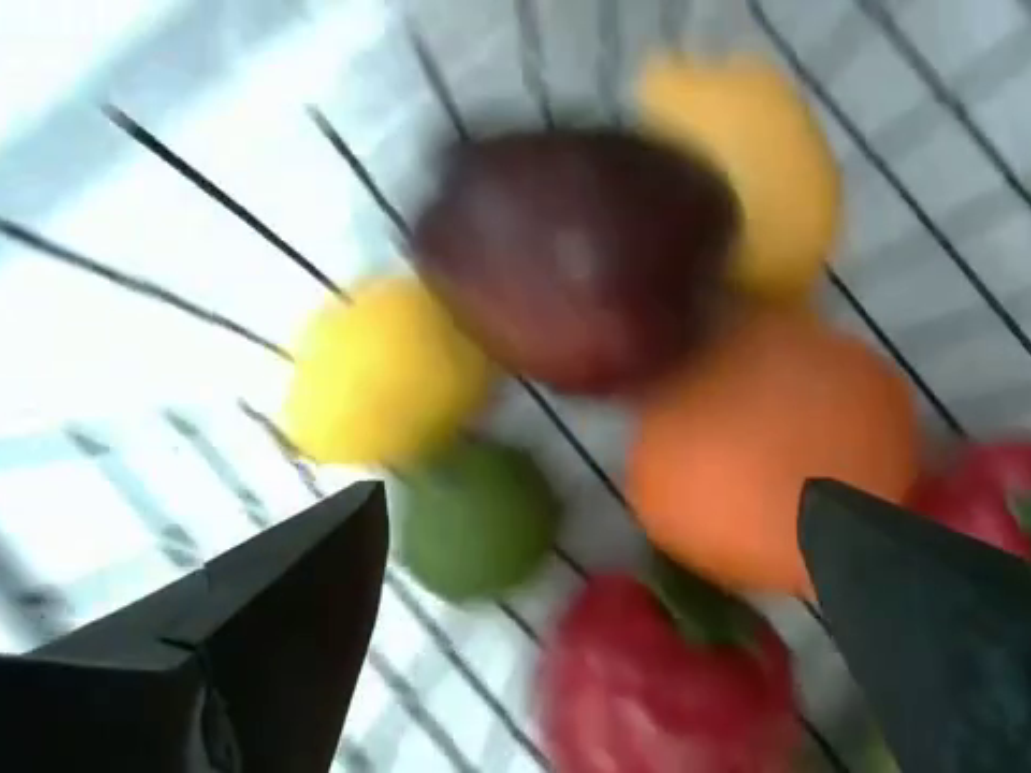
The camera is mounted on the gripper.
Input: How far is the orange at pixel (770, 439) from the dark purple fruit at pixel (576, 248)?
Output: 7.2 cm
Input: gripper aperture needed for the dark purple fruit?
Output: 7.4 cm
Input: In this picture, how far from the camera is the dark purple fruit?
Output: 15.4 cm
